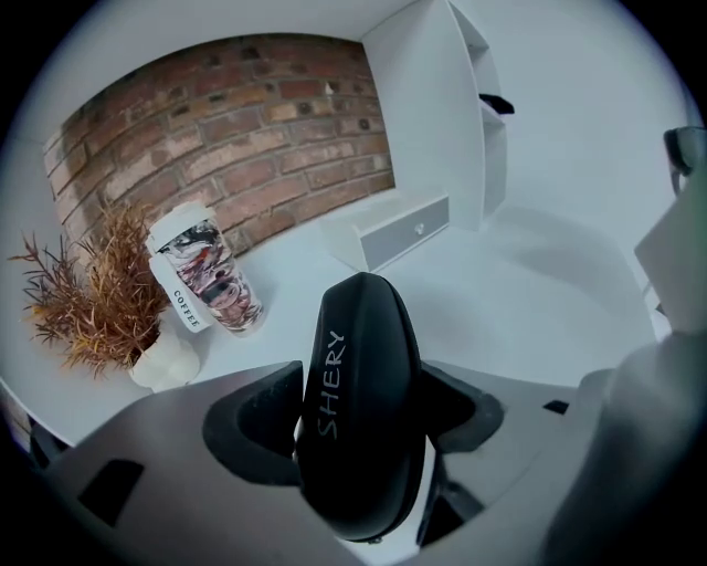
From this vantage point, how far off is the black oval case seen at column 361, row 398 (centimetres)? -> 7.4
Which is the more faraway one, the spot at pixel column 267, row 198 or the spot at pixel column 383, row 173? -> spot at pixel column 383, row 173
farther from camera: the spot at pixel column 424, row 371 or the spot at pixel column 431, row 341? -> spot at pixel column 431, row 341
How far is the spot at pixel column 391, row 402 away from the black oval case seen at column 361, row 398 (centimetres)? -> 1.7
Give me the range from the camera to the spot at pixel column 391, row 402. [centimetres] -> 7.6
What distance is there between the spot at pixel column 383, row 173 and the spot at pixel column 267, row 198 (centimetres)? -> 36.2
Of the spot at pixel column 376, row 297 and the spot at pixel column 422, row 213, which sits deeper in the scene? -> spot at pixel column 422, row 213
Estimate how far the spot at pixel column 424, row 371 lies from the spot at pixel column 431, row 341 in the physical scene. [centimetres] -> 7.6
